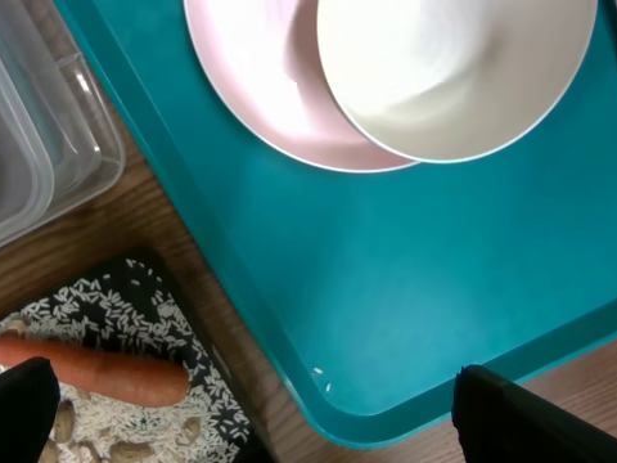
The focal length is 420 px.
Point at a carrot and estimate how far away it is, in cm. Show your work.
Position in the image: (148, 383)
Edge pixels: (74, 387), (82, 349)
Apparent span = √((82 − 74)² + (387 − 349)²) = 39 px
Real span ≈ 2.2 cm
Depth = focal length × real span / apparent span = 420 × 2.2 / 39 = 23.7 cm
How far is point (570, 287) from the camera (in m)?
0.27
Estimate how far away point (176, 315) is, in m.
0.26
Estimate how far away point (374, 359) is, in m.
0.28
